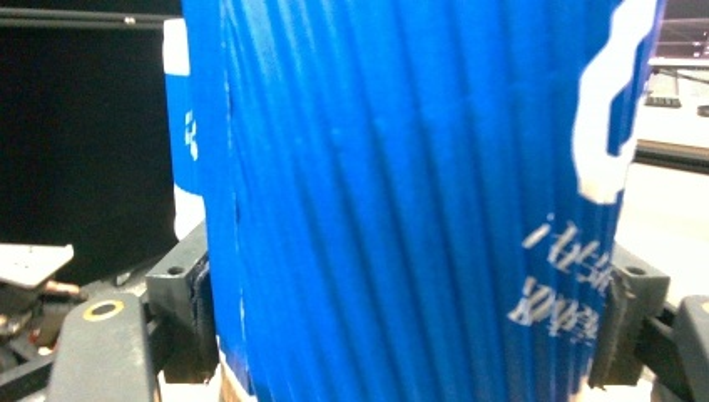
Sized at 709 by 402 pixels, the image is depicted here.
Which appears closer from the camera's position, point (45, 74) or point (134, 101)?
point (45, 74)

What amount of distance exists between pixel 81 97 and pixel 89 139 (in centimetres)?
13.0

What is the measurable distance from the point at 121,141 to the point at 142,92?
0.18 meters

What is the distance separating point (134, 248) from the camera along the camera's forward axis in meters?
1.36

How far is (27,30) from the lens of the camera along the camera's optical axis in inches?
38.75

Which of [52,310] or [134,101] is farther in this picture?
[134,101]

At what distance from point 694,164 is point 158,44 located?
1.63 m

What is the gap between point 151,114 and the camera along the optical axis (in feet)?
4.21

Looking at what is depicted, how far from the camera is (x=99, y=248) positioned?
1264 millimetres

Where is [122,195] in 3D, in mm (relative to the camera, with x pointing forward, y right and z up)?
(1281, -819, 19)

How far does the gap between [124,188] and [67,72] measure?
1.303 feet

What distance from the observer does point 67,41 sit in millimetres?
1053

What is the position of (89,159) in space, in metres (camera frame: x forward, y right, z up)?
(1.173, -0.860, 0.132)

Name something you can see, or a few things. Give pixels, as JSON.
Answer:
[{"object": "ribbed blue cup", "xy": [402, 208]}]

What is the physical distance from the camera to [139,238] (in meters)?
1.36

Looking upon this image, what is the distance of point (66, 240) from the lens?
1.18 m

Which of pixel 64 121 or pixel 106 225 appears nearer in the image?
pixel 64 121

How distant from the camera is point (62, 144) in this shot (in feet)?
3.63
